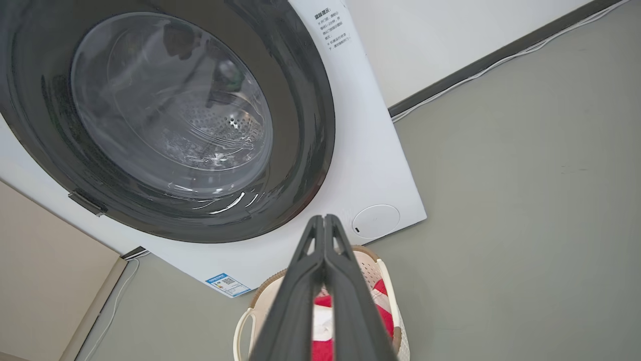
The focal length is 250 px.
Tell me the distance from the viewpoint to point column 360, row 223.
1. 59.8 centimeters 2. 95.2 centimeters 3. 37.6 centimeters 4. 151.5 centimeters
1. 59.8 centimeters

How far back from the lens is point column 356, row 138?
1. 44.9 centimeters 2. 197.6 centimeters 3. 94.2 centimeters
1. 44.9 centimeters

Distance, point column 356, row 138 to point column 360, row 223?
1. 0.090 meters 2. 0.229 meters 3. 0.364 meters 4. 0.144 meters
2. 0.229 meters

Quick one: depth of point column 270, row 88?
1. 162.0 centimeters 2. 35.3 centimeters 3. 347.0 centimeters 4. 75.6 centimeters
2. 35.3 centimeters

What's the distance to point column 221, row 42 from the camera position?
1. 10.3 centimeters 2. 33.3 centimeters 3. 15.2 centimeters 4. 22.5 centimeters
2. 33.3 centimeters

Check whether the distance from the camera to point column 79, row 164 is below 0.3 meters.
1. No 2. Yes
1. No

